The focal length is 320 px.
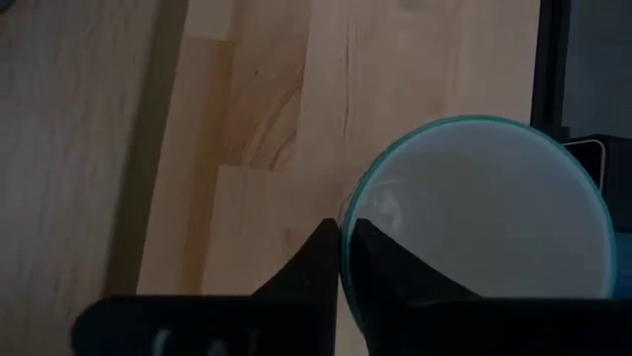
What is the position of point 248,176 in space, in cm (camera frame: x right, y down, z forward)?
(-4.4, -0.3, 20.2)

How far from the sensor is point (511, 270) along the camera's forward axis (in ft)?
0.41

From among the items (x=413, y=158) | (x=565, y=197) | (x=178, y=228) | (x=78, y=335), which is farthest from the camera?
(x=178, y=228)

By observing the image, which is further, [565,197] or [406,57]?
[406,57]

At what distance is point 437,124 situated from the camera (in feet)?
0.35

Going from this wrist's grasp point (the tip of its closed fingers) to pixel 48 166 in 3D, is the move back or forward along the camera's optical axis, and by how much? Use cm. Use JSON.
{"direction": "back", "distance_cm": 5.5}

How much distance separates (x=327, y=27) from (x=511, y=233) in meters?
0.16

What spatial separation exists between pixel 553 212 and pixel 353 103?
127 mm

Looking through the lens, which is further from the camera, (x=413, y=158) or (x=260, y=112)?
(x=260, y=112)

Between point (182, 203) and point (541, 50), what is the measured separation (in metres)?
0.26

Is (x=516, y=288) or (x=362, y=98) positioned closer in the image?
(x=516, y=288)

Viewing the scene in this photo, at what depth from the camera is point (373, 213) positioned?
0.492 feet

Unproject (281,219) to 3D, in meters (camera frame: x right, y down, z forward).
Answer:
(-0.023, 0.024, 0.202)

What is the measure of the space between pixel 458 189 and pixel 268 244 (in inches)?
4.62

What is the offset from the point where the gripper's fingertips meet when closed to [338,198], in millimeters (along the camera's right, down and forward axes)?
(3, -8, 95)

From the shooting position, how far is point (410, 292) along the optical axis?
0.199 ft

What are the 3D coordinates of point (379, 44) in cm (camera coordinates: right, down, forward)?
(4.0, -9.0, 20.9)

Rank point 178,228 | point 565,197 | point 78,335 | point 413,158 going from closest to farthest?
point 78,335 → point 565,197 → point 413,158 → point 178,228

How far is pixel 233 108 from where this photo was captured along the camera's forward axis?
0.20 meters

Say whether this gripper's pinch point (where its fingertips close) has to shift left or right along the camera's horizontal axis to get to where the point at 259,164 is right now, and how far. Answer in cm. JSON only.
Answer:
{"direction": "left", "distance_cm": 4.8}

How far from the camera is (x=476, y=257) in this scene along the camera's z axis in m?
0.14

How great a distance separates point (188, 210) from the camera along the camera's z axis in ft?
0.65

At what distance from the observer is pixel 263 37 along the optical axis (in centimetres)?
20.6

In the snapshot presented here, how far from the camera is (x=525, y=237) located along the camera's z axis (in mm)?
124

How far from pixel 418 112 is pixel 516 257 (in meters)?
0.11

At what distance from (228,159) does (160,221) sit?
57 mm

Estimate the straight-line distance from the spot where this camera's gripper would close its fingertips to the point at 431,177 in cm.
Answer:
5.6
